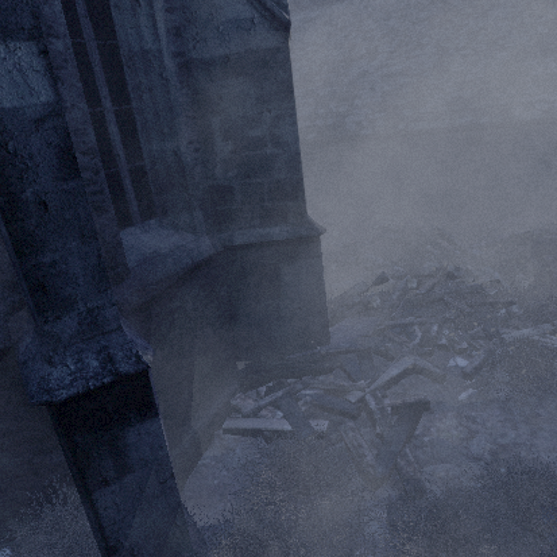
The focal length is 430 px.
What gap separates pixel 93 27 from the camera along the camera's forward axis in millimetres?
4432

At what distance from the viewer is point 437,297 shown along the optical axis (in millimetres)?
7974

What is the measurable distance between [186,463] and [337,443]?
1782 mm

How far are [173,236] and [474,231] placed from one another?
29.7 ft

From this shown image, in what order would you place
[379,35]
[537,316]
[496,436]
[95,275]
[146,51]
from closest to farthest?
[95,275] → [146,51] → [496,436] → [537,316] → [379,35]

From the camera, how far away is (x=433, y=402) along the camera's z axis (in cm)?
568

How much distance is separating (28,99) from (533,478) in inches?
204

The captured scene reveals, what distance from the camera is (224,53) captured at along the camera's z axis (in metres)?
5.14

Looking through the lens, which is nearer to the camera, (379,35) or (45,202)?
(45,202)

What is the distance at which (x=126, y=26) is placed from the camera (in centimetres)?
460

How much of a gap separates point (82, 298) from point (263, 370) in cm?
386

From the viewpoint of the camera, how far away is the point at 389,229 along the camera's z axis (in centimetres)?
1207

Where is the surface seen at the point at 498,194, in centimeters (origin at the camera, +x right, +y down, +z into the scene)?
(680, -259, 1302)

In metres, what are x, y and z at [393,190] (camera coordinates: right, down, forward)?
(3.94, -3.01, 14.54)

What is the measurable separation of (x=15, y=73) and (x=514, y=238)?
409 inches

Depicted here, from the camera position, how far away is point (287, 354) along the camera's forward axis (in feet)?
21.3

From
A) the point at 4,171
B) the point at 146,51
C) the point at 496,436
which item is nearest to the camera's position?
the point at 4,171

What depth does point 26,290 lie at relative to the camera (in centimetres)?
300

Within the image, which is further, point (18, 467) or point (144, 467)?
point (18, 467)

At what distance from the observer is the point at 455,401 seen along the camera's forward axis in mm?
5676

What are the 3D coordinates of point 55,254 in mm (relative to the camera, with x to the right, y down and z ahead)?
(-1437, -160, 2842)

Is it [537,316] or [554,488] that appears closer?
[554,488]

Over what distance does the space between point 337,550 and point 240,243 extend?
361 centimetres
